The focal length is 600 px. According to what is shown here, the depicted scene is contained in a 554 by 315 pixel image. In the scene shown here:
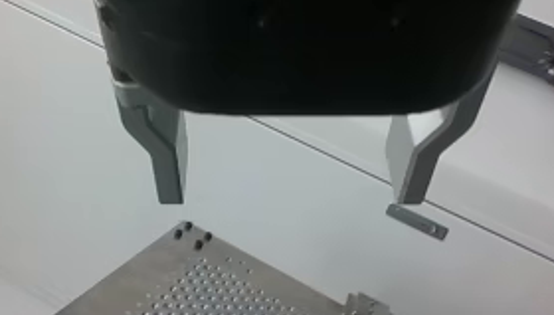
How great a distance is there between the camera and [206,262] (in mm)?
724

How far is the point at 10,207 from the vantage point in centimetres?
148.1

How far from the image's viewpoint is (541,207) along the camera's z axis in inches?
52.06

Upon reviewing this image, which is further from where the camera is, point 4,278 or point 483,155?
point 4,278

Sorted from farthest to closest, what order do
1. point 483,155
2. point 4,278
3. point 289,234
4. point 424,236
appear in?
1. point 4,278
2. point 483,155
3. point 289,234
4. point 424,236

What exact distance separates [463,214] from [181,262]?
629 mm

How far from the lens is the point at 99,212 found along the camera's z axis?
1.398 m

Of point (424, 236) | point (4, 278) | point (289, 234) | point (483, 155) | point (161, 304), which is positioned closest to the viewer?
point (161, 304)

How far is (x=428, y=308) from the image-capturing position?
1.198m

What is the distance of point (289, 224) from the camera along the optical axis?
124.4 centimetres

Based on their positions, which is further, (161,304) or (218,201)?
(218,201)

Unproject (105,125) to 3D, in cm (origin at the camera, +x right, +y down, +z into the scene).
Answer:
(-38.4, -7.1, 133.2)

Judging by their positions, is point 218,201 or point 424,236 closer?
point 424,236

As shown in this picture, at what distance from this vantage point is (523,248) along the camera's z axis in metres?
1.113

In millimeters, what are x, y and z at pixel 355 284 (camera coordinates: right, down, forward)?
(159, 258, 1234)

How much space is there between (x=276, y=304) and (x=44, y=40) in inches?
36.32

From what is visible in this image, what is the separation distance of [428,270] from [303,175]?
30.1 cm

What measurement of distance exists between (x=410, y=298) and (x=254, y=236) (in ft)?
1.111

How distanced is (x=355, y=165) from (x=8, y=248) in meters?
0.935

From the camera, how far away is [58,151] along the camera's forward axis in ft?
4.569

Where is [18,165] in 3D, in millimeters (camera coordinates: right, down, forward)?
(-630, 19, 1441)

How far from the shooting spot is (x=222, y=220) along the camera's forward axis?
4.243 feet

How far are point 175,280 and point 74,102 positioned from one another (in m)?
0.804
